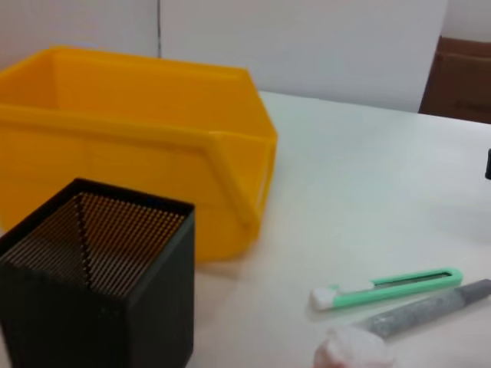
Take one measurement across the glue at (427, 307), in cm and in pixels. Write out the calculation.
Physical size ≈ 1.6 cm
Edge pixels: (424, 299), (432, 321)
Apparent size = √((432 - 424)² + (321 - 299)²) = 23 px
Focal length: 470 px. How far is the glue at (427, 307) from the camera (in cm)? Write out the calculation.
Depth = focal length × physical size / apparent size = 470 × 1.6 / 23 = 32.7 cm
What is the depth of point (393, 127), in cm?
61.8
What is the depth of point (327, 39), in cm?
67.0
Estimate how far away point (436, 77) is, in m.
2.189
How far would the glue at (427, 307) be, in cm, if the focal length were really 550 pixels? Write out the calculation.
Depth = focal length × physical size / apparent size = 550 × 1.6 / 23 = 38.3 cm
